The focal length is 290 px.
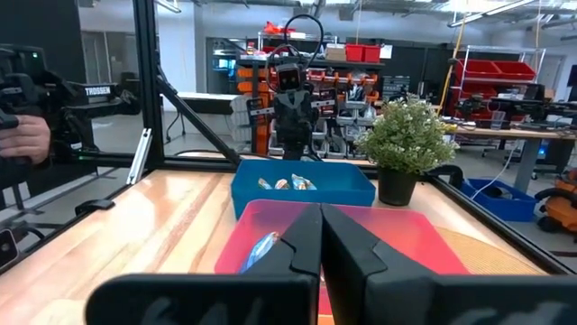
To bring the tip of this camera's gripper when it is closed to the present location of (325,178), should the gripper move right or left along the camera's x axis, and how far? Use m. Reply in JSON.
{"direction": "right", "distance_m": 0.064}

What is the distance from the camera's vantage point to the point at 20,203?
236.0 cm

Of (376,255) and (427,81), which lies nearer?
(376,255)

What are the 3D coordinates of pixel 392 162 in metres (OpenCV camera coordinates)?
(0.191, -0.005, 0.552)

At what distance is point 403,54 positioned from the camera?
350.6 centimetres

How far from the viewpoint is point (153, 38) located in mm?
683

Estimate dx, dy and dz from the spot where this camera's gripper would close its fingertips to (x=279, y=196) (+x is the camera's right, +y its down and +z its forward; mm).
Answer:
(-27, 31, 360)

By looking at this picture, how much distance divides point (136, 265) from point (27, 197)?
2893mm

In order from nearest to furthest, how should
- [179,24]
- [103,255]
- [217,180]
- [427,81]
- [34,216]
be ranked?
[103,255]
[217,180]
[34,216]
[427,81]
[179,24]

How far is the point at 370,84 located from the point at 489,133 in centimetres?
90.7

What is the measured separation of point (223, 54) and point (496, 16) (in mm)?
3859

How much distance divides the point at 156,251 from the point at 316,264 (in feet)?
1.398

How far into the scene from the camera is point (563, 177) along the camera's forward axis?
6.986 ft

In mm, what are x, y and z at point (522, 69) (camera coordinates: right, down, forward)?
(2257, -931, 2844)

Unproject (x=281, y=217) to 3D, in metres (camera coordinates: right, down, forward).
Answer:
(-0.013, 0.080, 0.453)

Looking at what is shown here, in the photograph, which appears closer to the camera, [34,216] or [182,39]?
[34,216]

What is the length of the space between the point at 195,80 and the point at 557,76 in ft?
16.874

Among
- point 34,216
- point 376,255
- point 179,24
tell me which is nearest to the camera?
point 376,255

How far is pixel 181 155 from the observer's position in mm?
806

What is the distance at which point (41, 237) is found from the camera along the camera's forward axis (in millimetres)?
434

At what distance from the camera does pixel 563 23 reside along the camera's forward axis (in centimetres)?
392.7

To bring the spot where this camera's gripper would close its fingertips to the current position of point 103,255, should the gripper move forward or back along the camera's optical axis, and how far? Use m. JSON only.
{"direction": "forward", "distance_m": 0.299}

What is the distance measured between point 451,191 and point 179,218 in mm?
582

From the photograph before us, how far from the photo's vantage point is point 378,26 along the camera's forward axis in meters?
4.035

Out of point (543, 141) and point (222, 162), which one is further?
point (543, 141)

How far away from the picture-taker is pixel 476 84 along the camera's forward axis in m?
2.951

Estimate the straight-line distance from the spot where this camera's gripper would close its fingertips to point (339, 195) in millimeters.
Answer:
385
